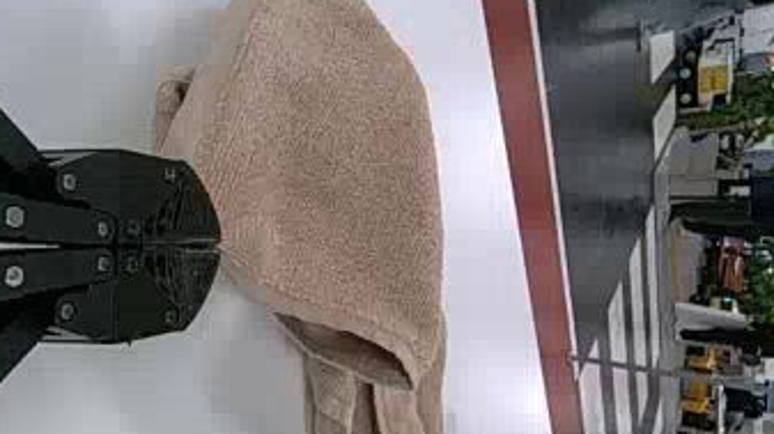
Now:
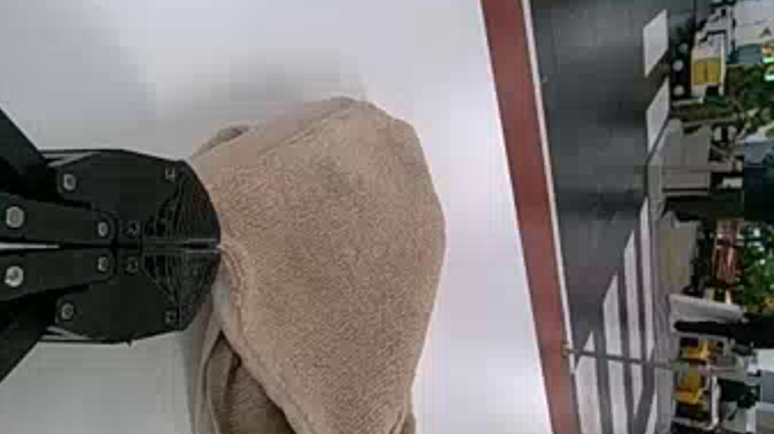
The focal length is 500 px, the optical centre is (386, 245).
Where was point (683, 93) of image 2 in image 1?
[690, 101]
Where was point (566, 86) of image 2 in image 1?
[571, 92]
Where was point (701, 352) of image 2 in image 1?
[707, 361]
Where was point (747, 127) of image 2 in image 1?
[755, 135]
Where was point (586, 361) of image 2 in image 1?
[591, 368]
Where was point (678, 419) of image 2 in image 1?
[684, 428]
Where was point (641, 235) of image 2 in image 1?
[647, 243]
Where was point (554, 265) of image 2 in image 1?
[559, 271]
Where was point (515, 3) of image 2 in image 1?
[521, 10]
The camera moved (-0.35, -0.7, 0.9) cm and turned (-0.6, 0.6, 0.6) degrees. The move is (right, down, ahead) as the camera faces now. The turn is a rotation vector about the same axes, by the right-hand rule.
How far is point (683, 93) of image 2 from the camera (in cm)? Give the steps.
In image 1: (690, 101)
Lens distortion: small
Corrected for the turn = (690, 101) rotated by (0.6, -0.6, -0.6) degrees = (682, 93)
Parallax in x = 682 - 683 = -1 px, too small to triangulate
Estimated depth ≈ 753.6 cm
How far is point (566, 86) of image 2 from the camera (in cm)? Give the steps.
In image 1: (571, 92)
Lens distortion: small
Corrected for the turn = (571, 92) rotated by (0.6, -0.6, -0.6) degrees = (564, 85)
Parallax in x = 564 - 566 = -2 px, too small to triangulate
Estimated depth ≈ 336.0 cm
